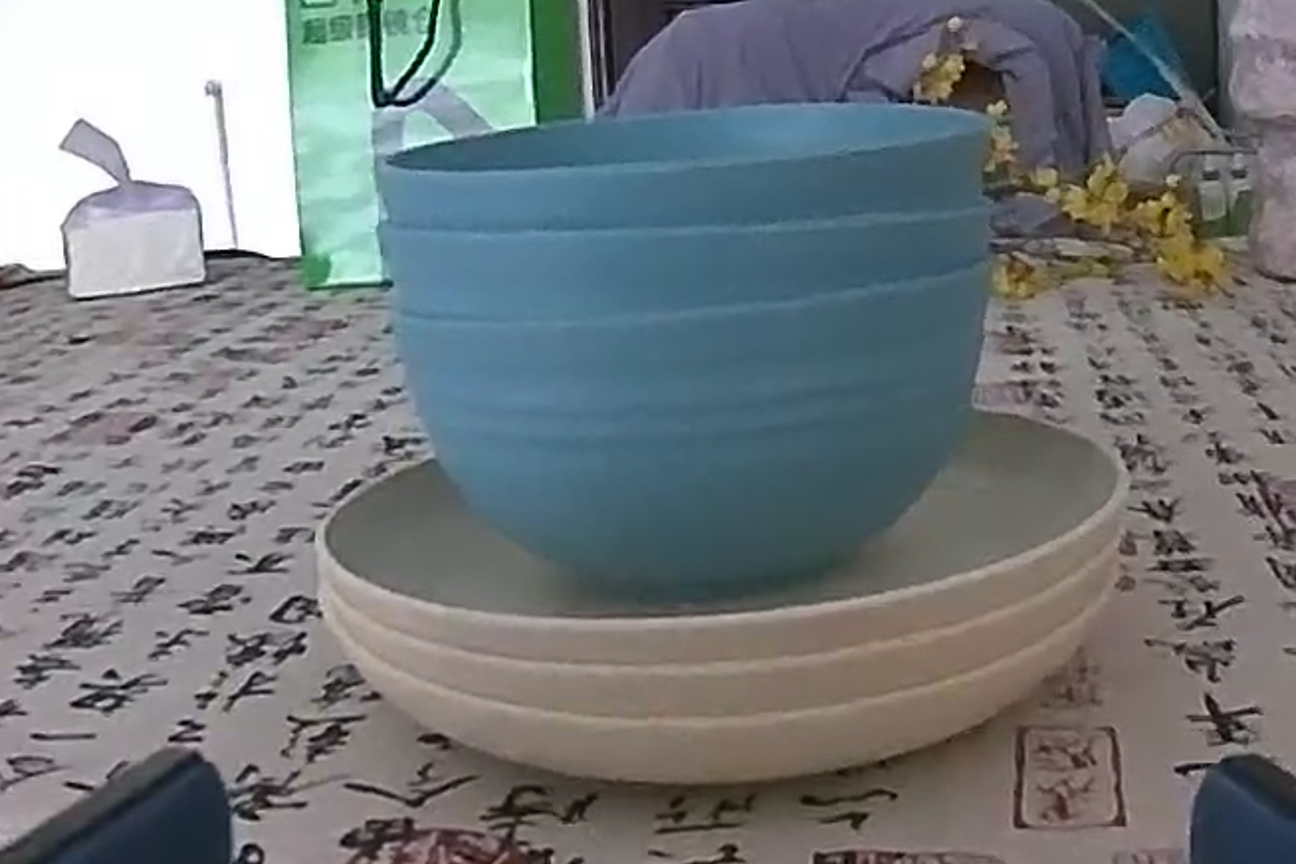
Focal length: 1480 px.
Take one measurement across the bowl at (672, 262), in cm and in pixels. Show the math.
Physical size ≈ 14.1 cm
Edge pixels: (388, 274), (988, 250)
Size in pixels = √((988 − 388)² + (274 − 250)²) = 600 px
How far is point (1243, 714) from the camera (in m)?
0.34
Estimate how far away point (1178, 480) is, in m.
0.52
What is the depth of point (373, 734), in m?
0.36
